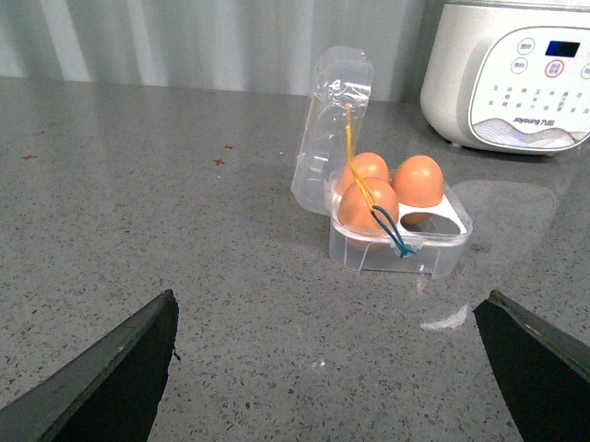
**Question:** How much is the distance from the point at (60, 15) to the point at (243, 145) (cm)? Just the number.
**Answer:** 48.5

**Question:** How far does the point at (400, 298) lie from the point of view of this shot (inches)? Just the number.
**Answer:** 9.6

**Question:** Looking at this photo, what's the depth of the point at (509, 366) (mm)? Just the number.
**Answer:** 88

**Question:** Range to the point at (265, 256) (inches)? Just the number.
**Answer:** 10.8

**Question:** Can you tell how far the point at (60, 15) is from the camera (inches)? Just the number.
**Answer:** 25.5

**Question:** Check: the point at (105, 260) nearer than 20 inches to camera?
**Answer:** Yep.

